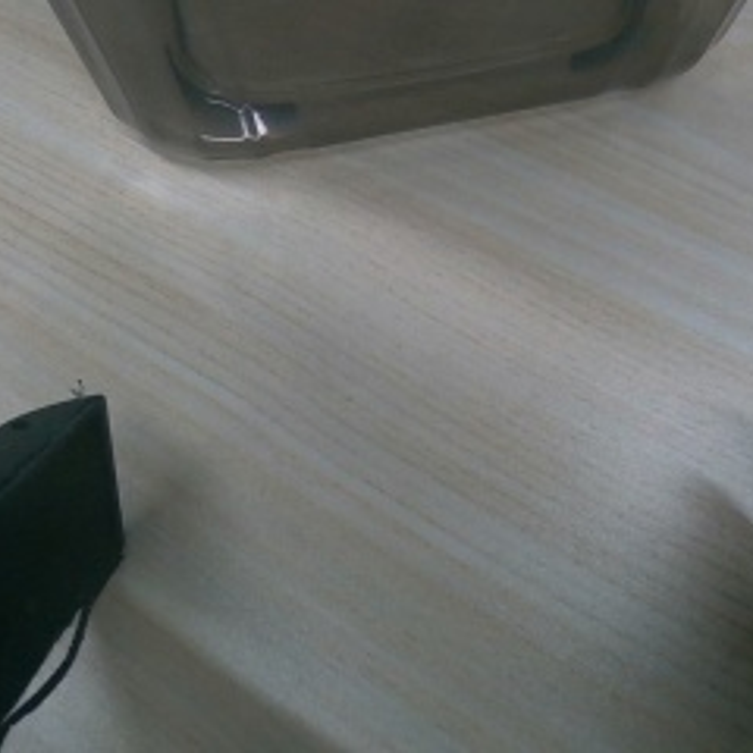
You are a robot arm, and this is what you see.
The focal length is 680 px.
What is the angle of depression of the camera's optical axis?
64°.

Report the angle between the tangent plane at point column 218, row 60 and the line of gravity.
50°.

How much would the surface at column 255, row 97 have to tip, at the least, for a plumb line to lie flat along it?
73°.

